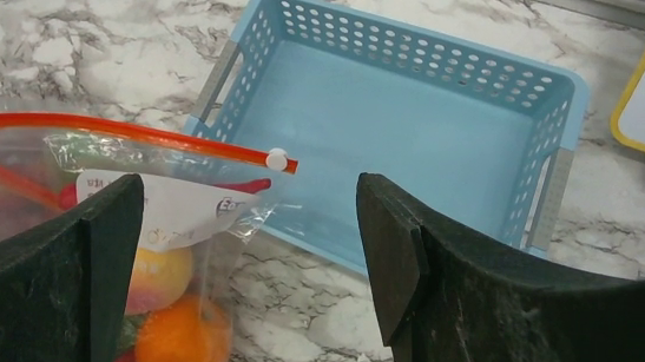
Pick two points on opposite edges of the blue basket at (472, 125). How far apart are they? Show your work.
Actual size ~ 29.9 cm
Edge pixels: (201, 96), (560, 198)
Size in the image = sqrt((560 - 201)**2 + (198 - 96)**2) = 373 px
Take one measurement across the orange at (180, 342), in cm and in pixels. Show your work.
Actual size ~ 7.6 cm
Edge pixels: (136, 339), (230, 346)
Size in the image = sqrt((230 - 136)**2 + (346 - 339)**2) = 94 px
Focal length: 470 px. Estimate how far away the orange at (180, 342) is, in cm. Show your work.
Depth = focal length * actual size / size in the image = 470 * 7.6 / 94 = 38.0 cm
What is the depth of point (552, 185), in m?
0.338
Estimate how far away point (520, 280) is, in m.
0.063
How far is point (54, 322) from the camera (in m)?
0.085
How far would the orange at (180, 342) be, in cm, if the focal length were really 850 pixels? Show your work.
Depth = focal length * actual size / size in the image = 850 * 7.6 / 94 = 68.7 cm
